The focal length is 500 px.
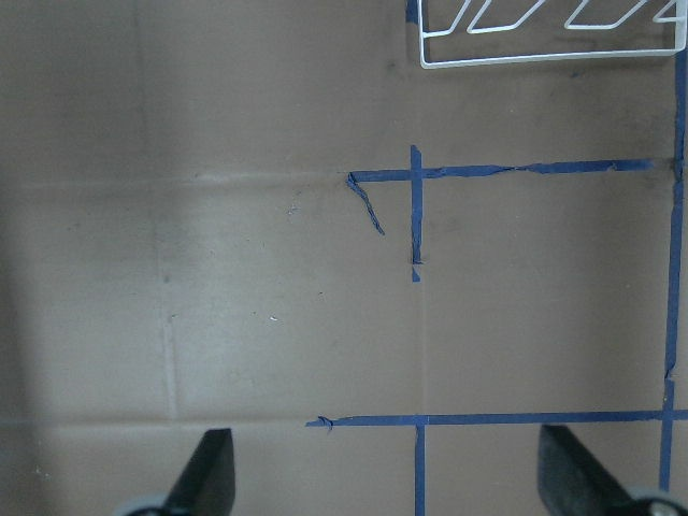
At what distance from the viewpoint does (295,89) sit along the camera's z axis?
46.0 centimetres

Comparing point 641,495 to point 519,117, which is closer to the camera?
point 519,117

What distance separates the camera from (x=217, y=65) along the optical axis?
0.461 m

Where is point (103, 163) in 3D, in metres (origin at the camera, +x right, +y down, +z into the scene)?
(-0.236, -0.087, 0.475)

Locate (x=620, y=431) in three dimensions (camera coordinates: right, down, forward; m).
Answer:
(0.265, 0.173, 0.485)

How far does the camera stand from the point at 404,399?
1.612ft

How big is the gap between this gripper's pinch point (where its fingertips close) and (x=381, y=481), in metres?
0.383

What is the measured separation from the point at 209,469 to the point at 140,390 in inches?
16.88

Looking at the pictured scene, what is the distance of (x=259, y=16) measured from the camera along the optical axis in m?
0.454

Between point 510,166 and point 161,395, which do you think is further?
point 161,395

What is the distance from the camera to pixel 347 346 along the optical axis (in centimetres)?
48.7

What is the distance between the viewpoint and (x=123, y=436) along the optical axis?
50.9 cm

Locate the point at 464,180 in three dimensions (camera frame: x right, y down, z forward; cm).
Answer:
(10.7, -7.0, 46.3)

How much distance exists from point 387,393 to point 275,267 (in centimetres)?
16.7

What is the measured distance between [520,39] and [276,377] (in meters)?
0.392

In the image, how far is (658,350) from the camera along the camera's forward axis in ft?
1.556

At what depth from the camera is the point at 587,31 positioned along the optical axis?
17.41 inches

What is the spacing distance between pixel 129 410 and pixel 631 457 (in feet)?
1.653

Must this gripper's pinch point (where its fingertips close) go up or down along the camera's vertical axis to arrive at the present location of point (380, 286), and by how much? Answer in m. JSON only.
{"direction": "up", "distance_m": 0.030}

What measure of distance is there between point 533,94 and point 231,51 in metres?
0.279

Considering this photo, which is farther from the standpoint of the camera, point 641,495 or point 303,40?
point 641,495

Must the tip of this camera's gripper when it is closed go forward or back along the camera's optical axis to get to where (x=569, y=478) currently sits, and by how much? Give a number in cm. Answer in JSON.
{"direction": "back", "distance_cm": 3.4}

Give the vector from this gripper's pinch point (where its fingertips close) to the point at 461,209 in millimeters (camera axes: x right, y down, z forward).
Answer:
(94, -103, 307)

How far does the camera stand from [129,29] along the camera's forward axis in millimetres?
460

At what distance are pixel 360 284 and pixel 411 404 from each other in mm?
130
